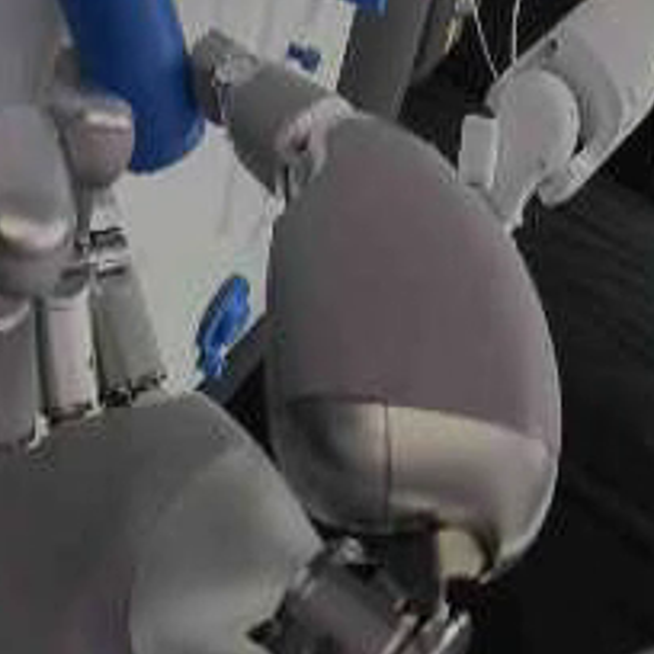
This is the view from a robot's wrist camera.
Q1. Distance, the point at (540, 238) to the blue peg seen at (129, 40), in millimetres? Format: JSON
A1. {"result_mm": 2125}

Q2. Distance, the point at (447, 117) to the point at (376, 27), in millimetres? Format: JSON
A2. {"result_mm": 2118}

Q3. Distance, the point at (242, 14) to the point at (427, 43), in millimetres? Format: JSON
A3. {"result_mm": 1381}

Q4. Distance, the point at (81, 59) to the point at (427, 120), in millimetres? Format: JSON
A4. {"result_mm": 2385}

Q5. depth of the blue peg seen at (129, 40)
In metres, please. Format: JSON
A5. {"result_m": 0.099}

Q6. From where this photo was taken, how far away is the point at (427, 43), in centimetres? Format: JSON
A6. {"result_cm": 136.0}

